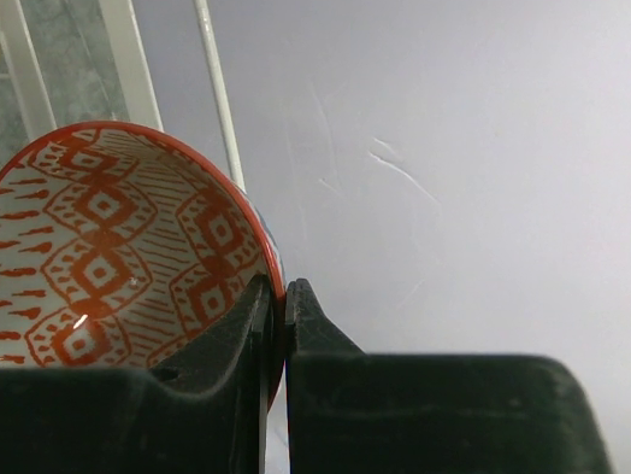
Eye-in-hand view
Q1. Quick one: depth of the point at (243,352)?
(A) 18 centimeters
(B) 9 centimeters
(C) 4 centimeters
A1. B

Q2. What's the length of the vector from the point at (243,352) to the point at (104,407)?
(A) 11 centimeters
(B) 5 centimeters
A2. B

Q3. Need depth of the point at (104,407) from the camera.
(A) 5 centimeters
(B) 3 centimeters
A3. B

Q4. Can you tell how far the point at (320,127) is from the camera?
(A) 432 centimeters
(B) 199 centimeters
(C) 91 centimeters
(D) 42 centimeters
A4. D

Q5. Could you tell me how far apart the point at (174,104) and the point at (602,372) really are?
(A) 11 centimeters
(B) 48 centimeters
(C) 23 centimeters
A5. B

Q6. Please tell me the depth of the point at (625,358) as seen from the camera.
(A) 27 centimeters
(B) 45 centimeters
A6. B

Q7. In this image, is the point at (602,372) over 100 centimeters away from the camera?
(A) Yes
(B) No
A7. B

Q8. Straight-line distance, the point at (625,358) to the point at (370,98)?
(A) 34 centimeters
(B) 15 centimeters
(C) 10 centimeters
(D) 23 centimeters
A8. A

